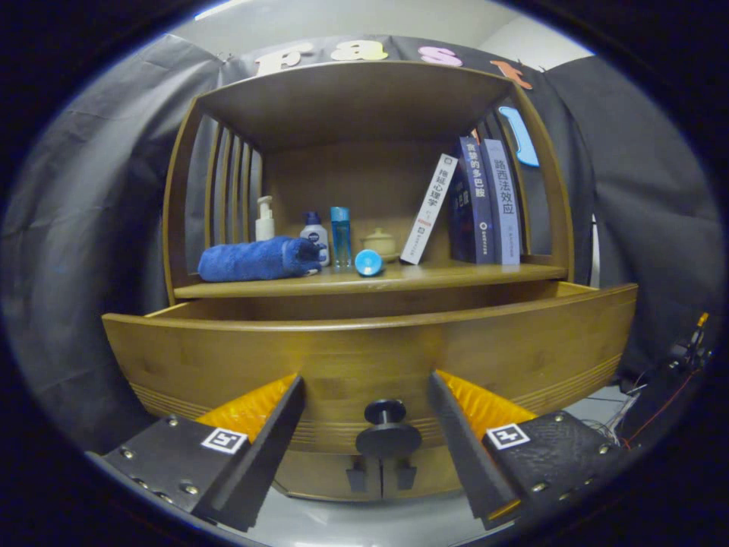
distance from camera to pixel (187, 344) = 5.7 inches
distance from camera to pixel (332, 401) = 5.8 inches
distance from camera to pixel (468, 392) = 4.3 inches
